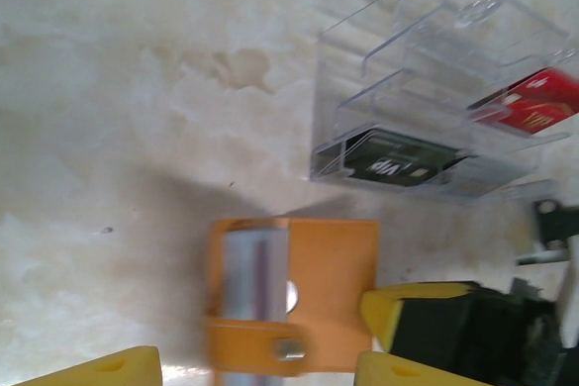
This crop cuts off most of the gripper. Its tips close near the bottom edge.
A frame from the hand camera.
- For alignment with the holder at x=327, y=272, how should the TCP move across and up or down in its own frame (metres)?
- The sideways and vertical offset from the gripper's axis to the holder at x=327, y=272 is 0.045 metres to the right and 0.068 metres down.
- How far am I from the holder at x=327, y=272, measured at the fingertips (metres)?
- Approximately 0.168 metres.
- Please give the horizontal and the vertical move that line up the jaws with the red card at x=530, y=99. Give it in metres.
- 0.187 metres to the right and 0.034 metres up, roughly.
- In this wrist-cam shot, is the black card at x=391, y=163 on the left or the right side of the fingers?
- Going by the photo, right.
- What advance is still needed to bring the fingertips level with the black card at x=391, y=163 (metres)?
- That'd be 0.189 metres.
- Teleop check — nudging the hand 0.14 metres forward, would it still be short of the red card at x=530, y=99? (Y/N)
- Y
